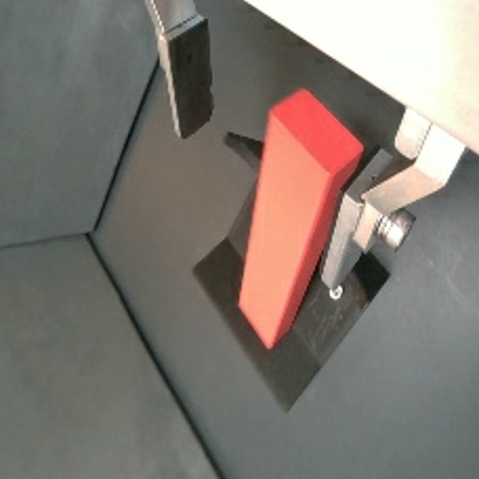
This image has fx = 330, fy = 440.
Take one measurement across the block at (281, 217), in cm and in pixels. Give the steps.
Actual size ~ 14.7 cm
Edges: (244, 311), (325, 108)
Size in the image = sqrt((325 - 244)**2 + (311 - 108)**2) = 219 px
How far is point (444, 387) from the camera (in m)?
0.226
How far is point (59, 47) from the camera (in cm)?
32.5
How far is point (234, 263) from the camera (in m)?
0.296
